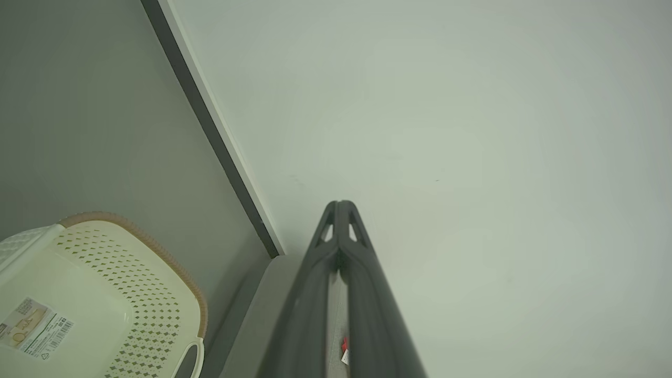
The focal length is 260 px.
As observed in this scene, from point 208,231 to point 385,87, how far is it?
0.590 meters

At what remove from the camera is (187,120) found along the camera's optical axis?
2.139 ft

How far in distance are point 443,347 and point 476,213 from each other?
678 mm

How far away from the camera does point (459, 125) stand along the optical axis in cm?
60.2

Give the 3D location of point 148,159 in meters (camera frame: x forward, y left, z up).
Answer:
(0.537, 0.412, 0.088)

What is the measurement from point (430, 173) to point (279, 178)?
417mm

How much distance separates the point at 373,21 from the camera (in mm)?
500

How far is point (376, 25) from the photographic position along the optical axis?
1.651 ft

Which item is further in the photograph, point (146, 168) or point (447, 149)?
point (447, 149)

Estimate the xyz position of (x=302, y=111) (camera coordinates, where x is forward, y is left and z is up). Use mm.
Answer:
(609, 84, 214)

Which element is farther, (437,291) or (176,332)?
(437,291)

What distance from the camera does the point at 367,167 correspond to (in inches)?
26.87

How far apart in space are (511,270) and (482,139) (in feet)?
1.389

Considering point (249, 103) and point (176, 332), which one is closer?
point (176, 332)

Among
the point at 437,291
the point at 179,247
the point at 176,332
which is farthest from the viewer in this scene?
the point at 437,291

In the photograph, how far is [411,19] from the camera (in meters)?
0.492

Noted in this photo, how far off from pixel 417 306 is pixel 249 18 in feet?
3.299

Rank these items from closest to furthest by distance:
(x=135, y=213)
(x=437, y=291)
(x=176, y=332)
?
(x=176, y=332) → (x=135, y=213) → (x=437, y=291)

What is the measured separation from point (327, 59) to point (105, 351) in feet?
2.267

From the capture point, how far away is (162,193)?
0.563 m

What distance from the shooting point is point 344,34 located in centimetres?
51.6

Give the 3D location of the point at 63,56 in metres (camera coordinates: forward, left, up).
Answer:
(0.385, 0.459, 0.239)

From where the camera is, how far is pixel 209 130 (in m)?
0.660
